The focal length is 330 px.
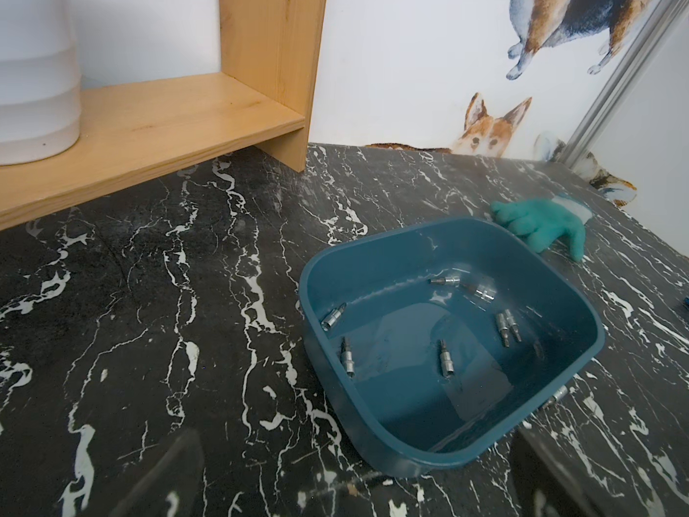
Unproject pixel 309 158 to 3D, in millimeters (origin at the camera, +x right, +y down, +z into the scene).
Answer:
(-51, -139, 495)

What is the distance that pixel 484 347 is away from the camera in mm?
310

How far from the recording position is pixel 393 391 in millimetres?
258

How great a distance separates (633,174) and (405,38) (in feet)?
1.83

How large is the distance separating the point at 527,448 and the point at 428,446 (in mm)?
162

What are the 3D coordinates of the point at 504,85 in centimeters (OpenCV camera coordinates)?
(29.8, -30.2, 60.1)

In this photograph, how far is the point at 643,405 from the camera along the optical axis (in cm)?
30.3

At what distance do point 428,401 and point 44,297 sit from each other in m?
0.30

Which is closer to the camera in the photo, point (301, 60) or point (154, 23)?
point (301, 60)

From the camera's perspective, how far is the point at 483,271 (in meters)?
0.37

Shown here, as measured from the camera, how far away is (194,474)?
0.09 metres

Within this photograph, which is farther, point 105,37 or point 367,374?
point 105,37

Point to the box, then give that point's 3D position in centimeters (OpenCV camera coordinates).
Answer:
[408, 390], at (5.1, 9.9, 26.1)

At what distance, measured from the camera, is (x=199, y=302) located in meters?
0.28

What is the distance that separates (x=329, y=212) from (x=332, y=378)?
0.23 m

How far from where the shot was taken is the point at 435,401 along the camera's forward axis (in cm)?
26.0

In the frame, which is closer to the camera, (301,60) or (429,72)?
(301,60)

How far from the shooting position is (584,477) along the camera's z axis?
0.07 m
